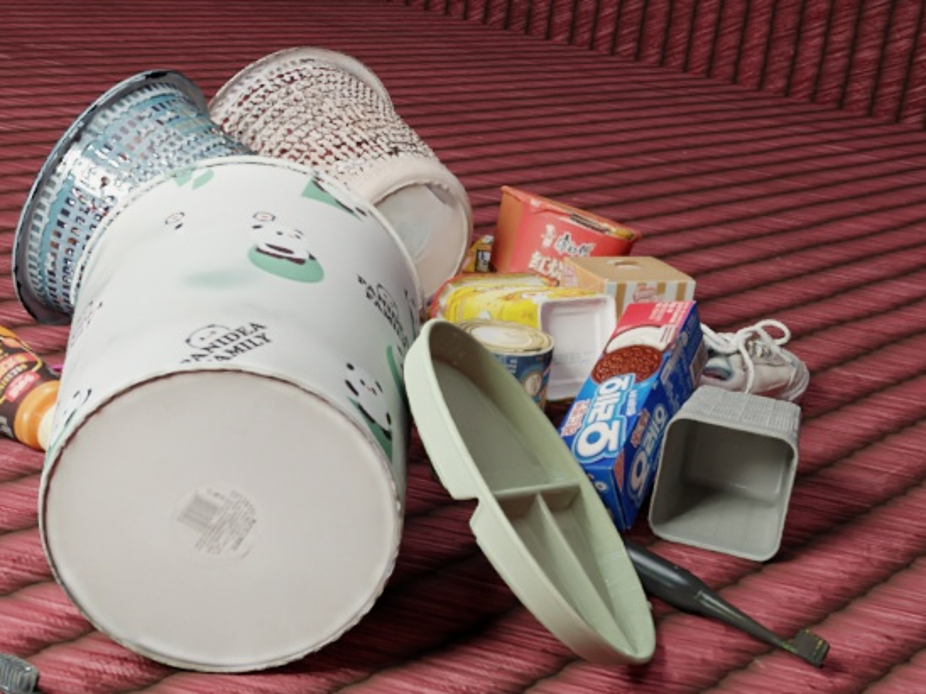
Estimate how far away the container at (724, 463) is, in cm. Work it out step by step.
Edge pixels: (748, 393), (713, 551)
Real size ≈ 11.3 cm
Size in pixels = sqrt((748 - 713)^2 + (551 - 393)^2) = 162 px
Focal length ≈ 1550 px
Distance from the camera = focal length * real size / size in pixels = 1550 * 11.3 / 162 = 108.1 cm
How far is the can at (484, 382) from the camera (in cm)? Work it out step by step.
Edge pixels: (445, 323), (525, 486)
Real size ≈ 12.8 cm
Size in pixels = sqrt((525 - 445)^2 + (486 - 323)^2) = 182 px
Distance from the camera = focal length * real size / size in pixels = 1550 * 12.8 / 182 = 109.0 cm
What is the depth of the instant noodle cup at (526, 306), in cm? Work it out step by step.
Edge pixels: (452, 278), (584, 382)
Real size ≈ 12.9 cm
Size in pixels = sqrt((584 - 452)^2 + (382 - 278)^2) = 168 px
Distance from the camera = focal length * real size / size in pixels = 1550 * 12.9 / 168 = 119.0 cm
